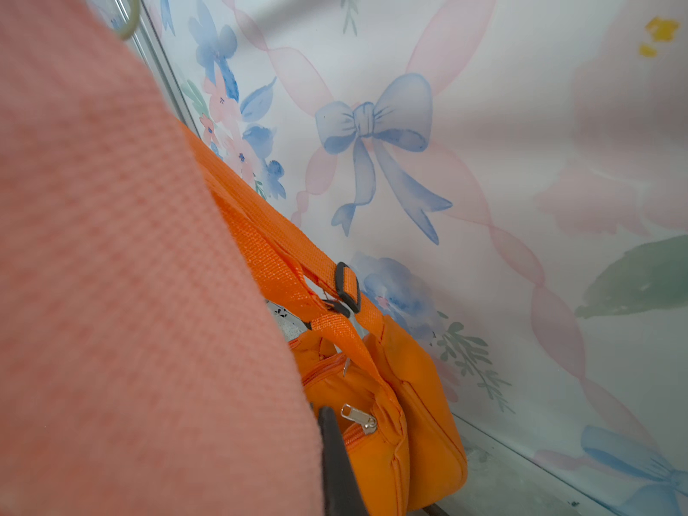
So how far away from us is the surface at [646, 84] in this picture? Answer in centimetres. 17.5 cm
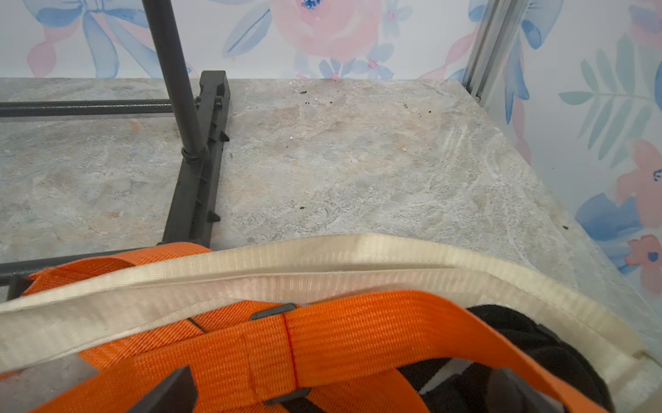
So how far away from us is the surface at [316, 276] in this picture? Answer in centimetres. 17.1 cm
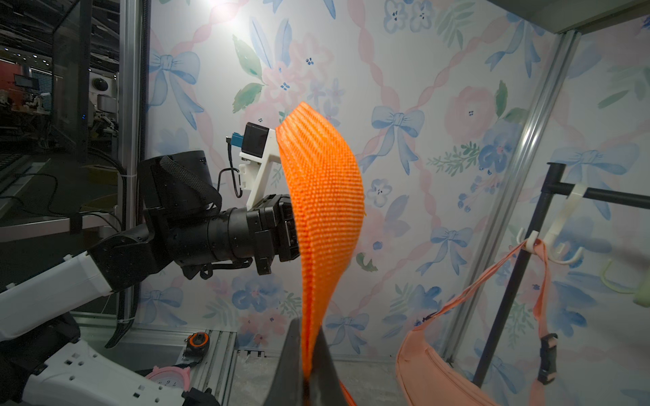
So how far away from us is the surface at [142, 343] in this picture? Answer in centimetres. 61.3 cm
